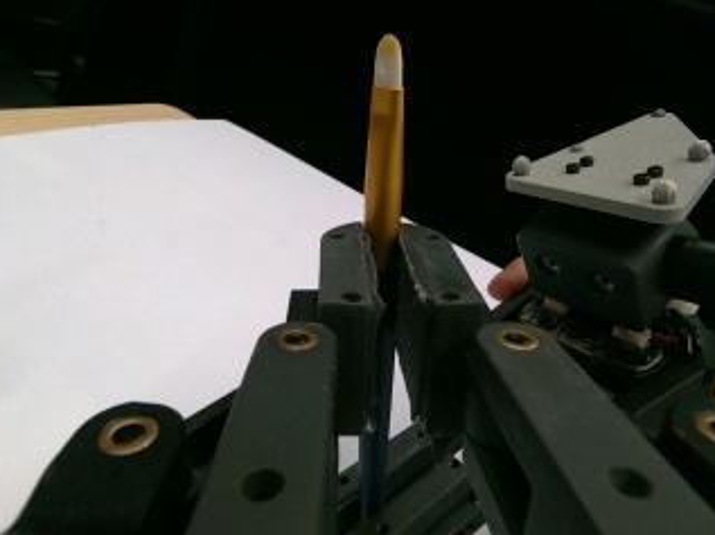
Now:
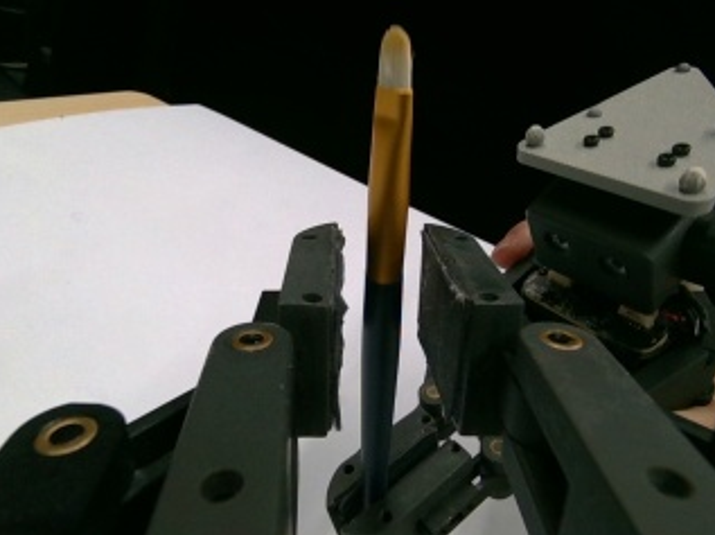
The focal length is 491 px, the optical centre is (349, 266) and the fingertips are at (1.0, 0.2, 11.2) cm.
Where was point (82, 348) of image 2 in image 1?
[100, 352]
